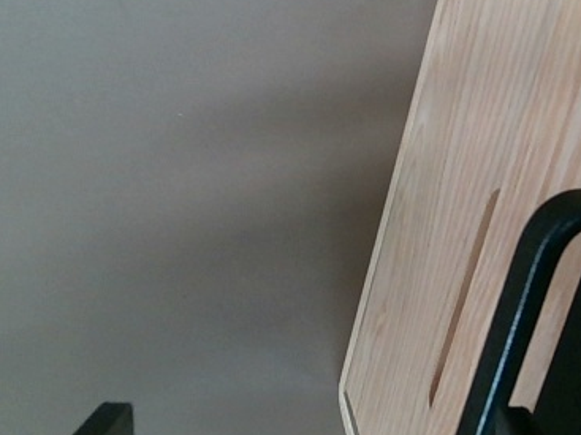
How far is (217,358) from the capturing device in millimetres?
460

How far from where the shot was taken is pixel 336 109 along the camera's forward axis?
393 mm

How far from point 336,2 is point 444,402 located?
236 millimetres

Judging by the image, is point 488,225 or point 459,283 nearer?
point 488,225

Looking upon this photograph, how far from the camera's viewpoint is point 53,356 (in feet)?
1.452

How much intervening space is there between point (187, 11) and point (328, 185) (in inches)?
5.57

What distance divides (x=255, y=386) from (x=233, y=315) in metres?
0.066

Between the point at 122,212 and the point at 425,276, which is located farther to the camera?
the point at 122,212

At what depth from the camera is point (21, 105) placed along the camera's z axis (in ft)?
1.223

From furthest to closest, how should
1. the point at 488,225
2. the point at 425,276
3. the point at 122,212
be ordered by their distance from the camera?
the point at 122,212 > the point at 425,276 > the point at 488,225

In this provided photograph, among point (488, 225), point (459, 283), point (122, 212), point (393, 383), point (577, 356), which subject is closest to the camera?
point (577, 356)

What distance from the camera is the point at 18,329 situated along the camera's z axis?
43.2 centimetres

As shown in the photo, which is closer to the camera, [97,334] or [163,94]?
[163,94]

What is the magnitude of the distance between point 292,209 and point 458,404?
188 millimetres

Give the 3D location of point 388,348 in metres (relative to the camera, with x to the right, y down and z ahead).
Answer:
(0.061, 0.081, 0.379)

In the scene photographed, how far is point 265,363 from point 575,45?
13.14 inches

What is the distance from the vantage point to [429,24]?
376mm

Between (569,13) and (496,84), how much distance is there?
2.38 inches

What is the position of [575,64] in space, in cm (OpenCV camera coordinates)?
(9.8, -5.3, 20.1)

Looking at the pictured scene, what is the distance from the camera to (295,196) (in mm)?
415

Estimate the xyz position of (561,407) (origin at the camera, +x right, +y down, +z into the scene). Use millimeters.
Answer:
(80, 56, 176)

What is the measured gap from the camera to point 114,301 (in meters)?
0.431

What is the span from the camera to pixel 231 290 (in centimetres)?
43.8
